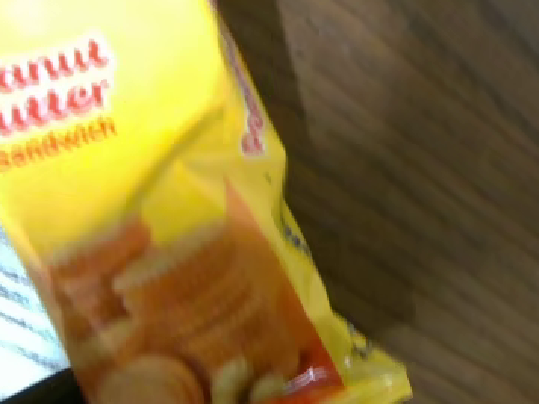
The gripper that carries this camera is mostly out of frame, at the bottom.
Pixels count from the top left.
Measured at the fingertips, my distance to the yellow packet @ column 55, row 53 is 73 millimetres.
